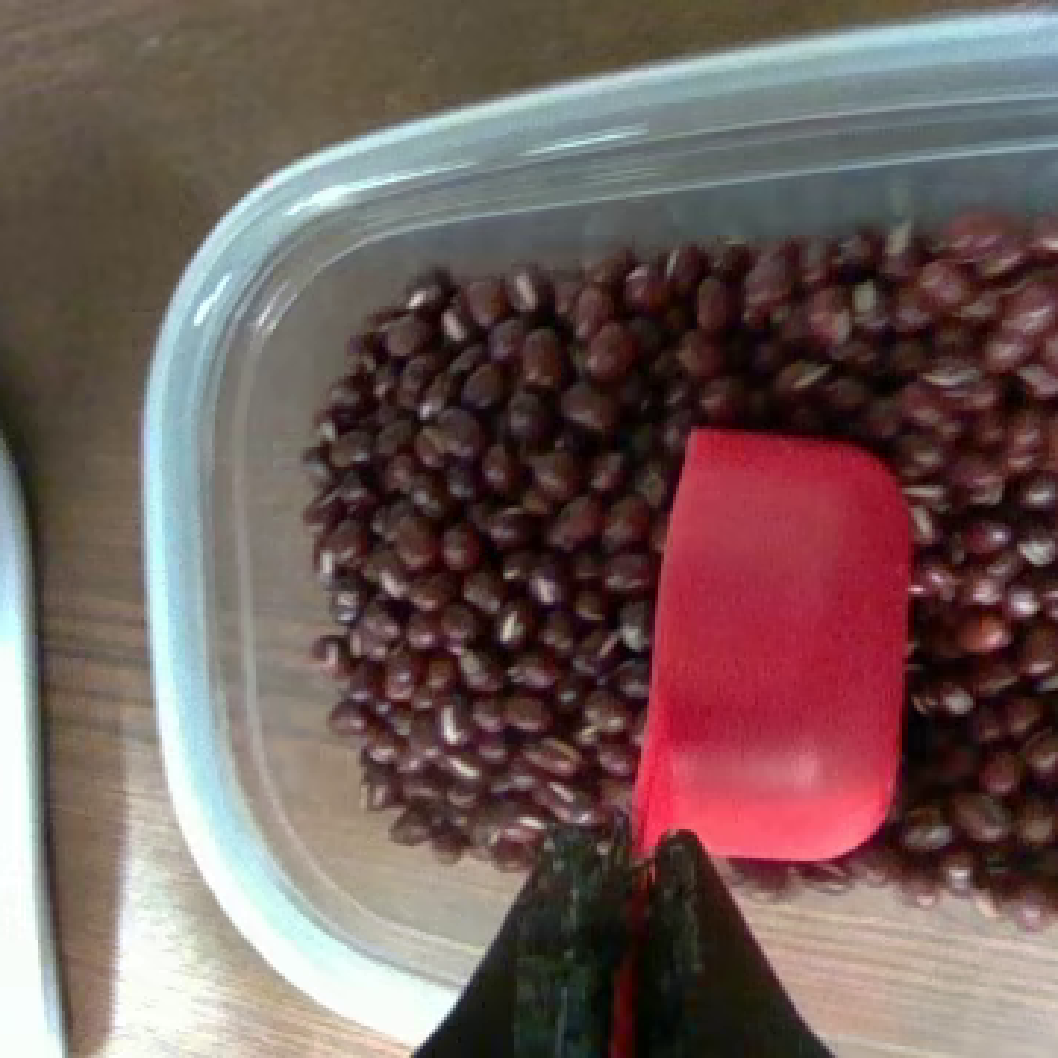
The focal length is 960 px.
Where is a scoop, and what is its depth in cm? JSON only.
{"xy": [783, 598], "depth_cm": 11.0}
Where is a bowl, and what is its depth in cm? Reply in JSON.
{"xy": [841, 130], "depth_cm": 10.6}
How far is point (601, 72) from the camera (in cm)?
18.0
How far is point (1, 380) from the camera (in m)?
0.26
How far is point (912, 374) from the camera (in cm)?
12.0
